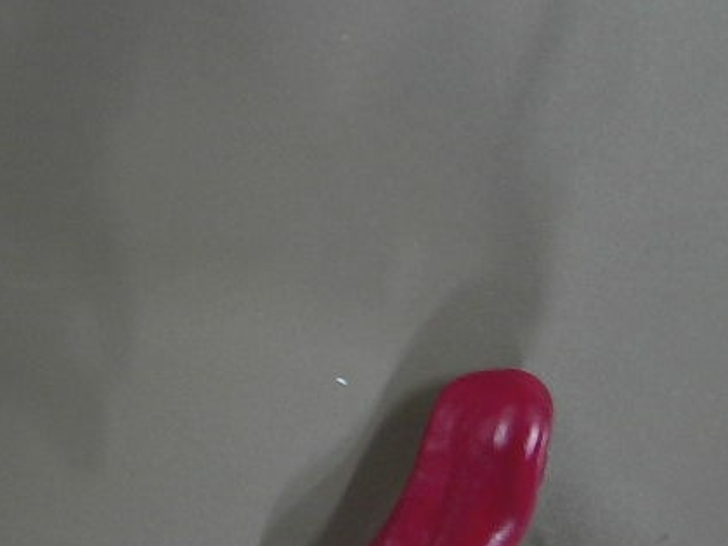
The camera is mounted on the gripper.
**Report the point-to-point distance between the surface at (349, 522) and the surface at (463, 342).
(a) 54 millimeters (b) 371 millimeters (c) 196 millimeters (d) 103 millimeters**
a

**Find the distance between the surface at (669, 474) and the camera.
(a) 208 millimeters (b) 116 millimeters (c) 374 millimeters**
a

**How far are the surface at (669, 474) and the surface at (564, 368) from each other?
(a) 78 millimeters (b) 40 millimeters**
b

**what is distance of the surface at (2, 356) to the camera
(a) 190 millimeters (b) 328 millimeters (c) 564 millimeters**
a

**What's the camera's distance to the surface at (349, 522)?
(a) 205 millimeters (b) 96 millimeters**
a

